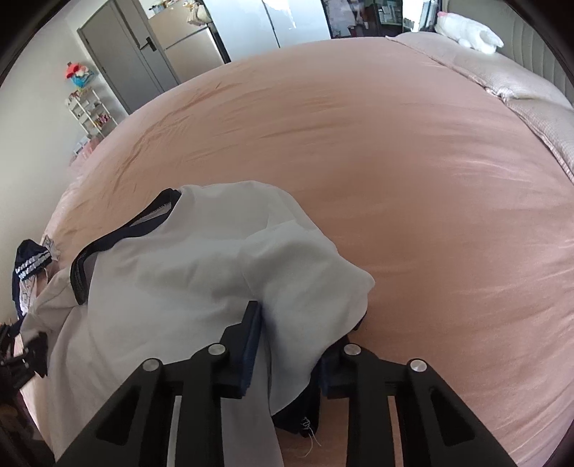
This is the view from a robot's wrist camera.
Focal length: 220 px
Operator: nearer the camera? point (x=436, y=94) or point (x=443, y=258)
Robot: point (x=443, y=258)
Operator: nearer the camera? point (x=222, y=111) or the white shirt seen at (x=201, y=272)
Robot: white shirt seen at (x=201, y=272)
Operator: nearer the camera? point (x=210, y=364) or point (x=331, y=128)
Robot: point (x=210, y=364)
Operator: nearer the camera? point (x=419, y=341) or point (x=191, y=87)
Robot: point (x=419, y=341)
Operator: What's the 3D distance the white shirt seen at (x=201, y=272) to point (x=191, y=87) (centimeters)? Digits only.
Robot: 85.0
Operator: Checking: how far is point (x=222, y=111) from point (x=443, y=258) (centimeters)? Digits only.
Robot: 39.8
